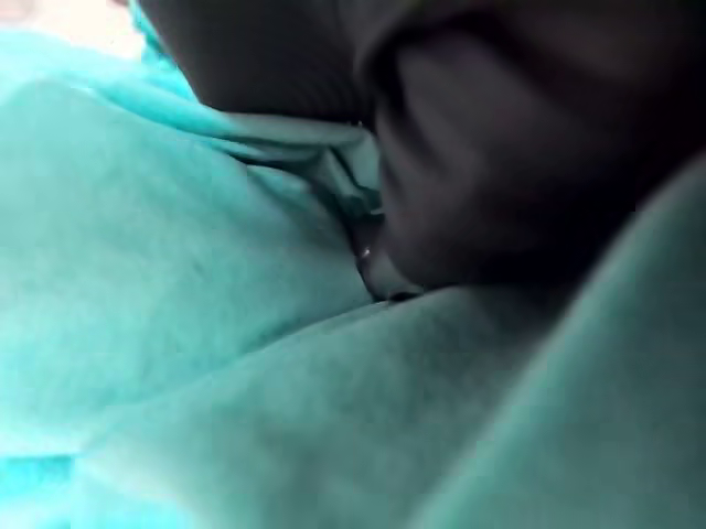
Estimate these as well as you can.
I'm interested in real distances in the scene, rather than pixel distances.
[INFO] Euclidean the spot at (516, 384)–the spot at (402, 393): 2 cm.
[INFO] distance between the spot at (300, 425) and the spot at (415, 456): 2 cm.
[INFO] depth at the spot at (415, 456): 6 cm.
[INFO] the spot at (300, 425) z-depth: 7 cm.
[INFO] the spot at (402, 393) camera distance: 7 cm.
